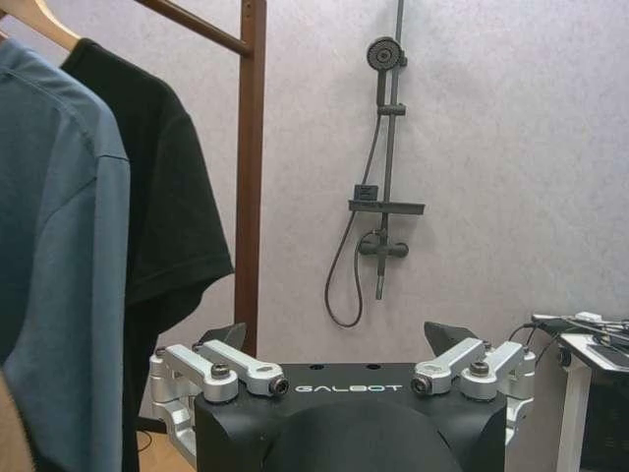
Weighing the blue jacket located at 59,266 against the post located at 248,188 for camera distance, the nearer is the blue jacket.
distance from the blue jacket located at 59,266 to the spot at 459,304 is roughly 145 cm
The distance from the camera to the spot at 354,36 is 151 cm.
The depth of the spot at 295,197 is 160 cm.
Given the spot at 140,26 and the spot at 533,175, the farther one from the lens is the spot at 140,26.
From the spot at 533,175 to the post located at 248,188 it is 115 cm.
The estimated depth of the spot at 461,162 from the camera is 148 cm.
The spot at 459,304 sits 152 cm from the camera.
